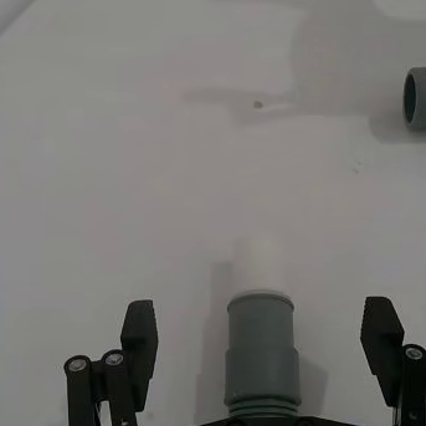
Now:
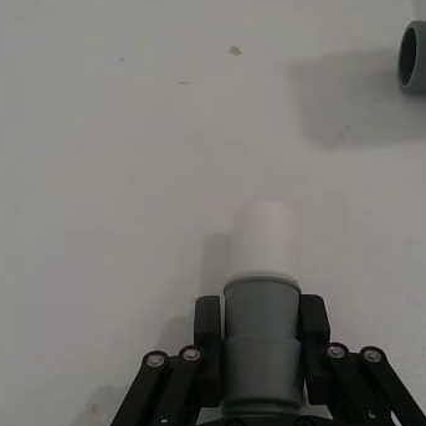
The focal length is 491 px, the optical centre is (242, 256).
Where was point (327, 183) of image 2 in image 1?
[343, 213]
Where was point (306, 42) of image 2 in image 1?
[318, 91]
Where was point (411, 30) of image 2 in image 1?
[411, 76]
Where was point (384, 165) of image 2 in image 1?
[394, 194]
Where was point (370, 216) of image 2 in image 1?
[384, 240]
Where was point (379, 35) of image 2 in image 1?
[384, 79]
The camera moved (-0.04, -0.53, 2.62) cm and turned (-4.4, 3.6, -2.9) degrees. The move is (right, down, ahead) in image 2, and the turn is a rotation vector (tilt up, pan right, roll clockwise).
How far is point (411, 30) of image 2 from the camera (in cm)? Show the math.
Match in image 1: (411, 76)
Lens distortion: small
With the camera's turn undone = (411, 76) rotated by (4.4, -3.6, 2.9) degrees = (392, 44)
Disparity in x = 392 - 411 = -19 px
Pixels from centre = 392 - 242 = 150 px
Depth = (focal length * move right - pixels from centre * move ahead) / disparity = (491 * (-0.04) - 150 * 2.62) / (-19) = (-19.64 - 393) / (-19) = -412.64 / (-19) = 21.7 cm
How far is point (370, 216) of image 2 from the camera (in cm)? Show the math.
Match in image 1: (384, 240)
Lens distortion: small
With the camera's turn undone = (384, 240) rotated by (4.4, -3.6, 2.9) degrees = (353, 209)
Disparity in x = 353 - 370 = -17 px
Pixels from centre = 353 - 242 = 111 px
Depth = (focal length * move right - pixels from centre * move ahead) / disparity = (491 * (-0.04) - 111 * 2.62) / (-17) = (-19.64 - 290.82) / (-17) = -310.46 / (-17) = 18.3 cm
